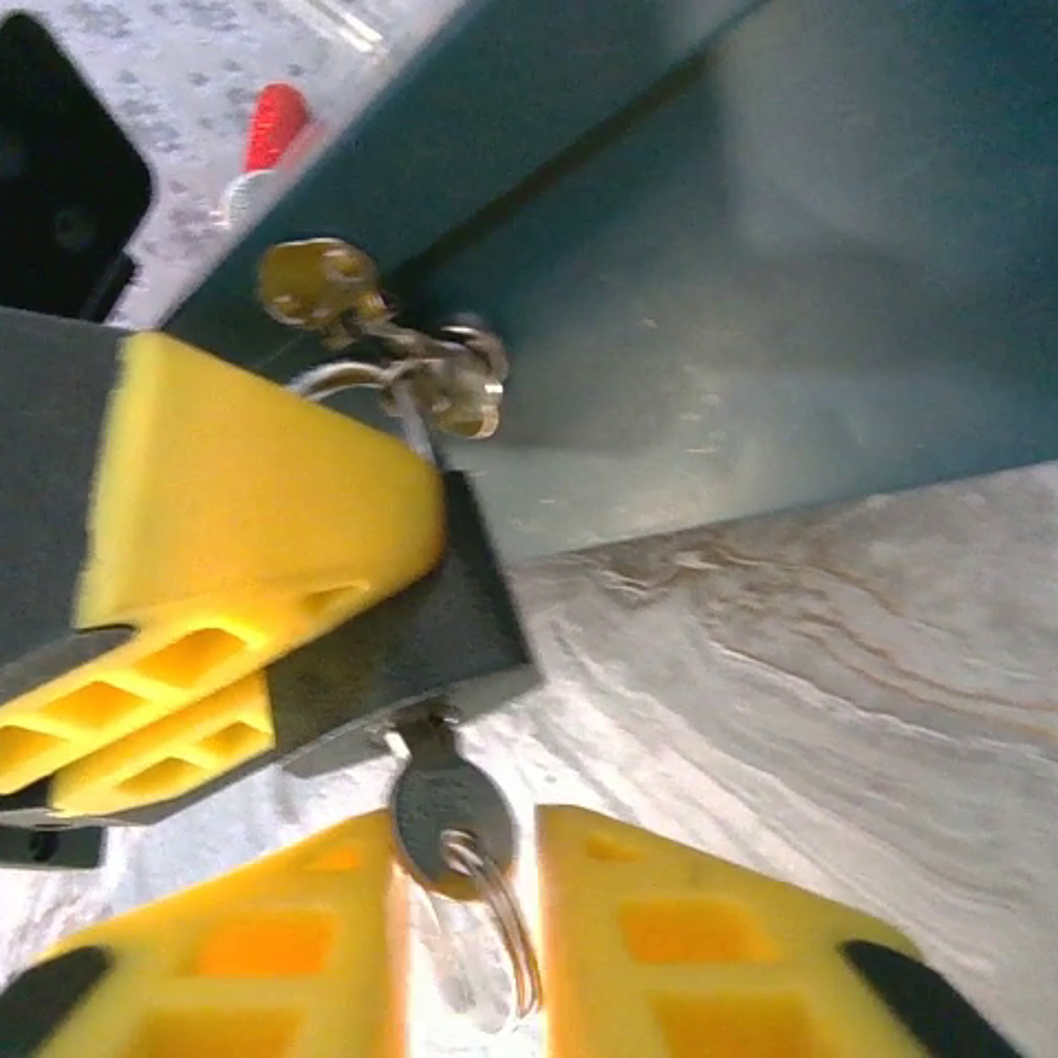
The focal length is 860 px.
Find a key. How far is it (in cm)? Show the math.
Location: (450, 814)
Edge pixels: (452, 728), (452, 895)
Size in pixels = 895 − 728 = 167 px
Actual size ≈ 1.8 cm
Distance from the camera = focal length × actual size / size in pixels = 860 × 1.8 / 167 = 9.3 cm
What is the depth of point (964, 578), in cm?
12.4
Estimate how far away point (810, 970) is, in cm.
6.1
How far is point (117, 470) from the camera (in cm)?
8.7
